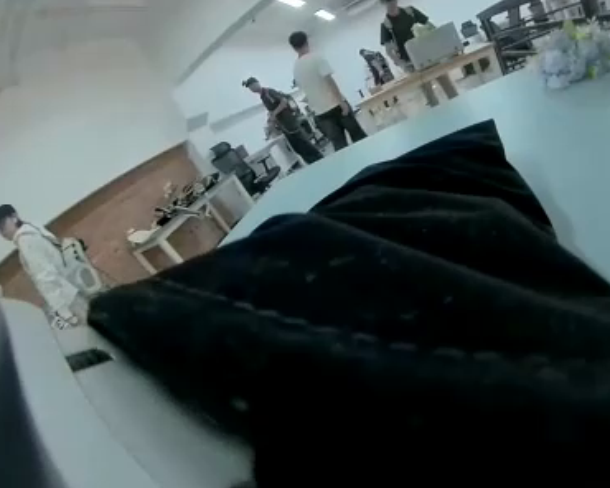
Depth-wise, of the surface at x=177, y=259 and the surface at x=592, y=86, the nearer is the surface at x=592, y=86.
Going straight from the surface at x=553, y=111 to the surface at x=594, y=63 covers 15.7 cm.
Between the surface at x=553, y=111 and the surface at x=185, y=10, the nearer to the camera turns out to be the surface at x=553, y=111.
As far as I can tell, the surface at x=549, y=119 is 19.6 cm from the camera.
In this image, the depth of the surface at x=431, y=139 is roughly 38.3 cm.
Measured in 3D, the distance from the surface at x=177, y=259 to the surface at x=549, y=119 is 246.8 cm.
Measured from the camera, the surface at x=594, y=63 is 15.2 cm away.
